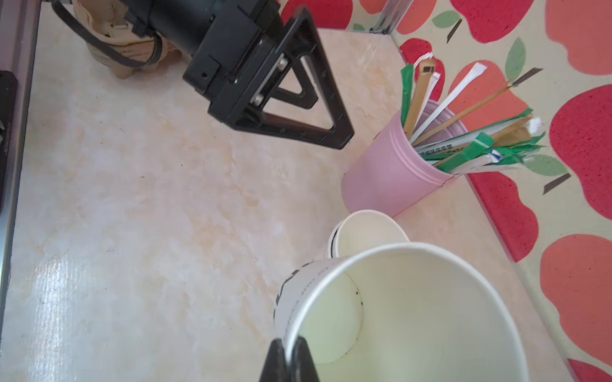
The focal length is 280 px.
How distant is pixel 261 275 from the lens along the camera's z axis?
1.193ft

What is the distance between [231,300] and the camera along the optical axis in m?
0.339

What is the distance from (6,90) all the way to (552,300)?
87.4 cm

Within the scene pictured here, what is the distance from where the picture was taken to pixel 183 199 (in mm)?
372

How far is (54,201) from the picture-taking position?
0.316 meters

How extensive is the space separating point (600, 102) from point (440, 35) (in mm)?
316

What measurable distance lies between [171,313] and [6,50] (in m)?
0.423

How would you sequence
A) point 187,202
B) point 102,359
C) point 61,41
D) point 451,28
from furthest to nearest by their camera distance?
point 451,28 → point 61,41 → point 187,202 → point 102,359

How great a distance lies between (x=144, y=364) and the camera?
28.4 cm

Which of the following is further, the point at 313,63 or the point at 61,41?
the point at 61,41

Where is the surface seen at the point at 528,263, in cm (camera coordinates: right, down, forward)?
(39.4, 12.2, 53.4)

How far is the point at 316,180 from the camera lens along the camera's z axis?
457mm

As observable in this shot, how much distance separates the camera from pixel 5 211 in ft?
0.970

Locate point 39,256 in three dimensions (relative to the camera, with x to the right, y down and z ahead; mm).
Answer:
(-292, 67, 290)

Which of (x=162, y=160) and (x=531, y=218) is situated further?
(x=531, y=218)

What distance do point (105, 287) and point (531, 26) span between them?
72.2 centimetres

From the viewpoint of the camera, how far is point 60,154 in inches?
13.40
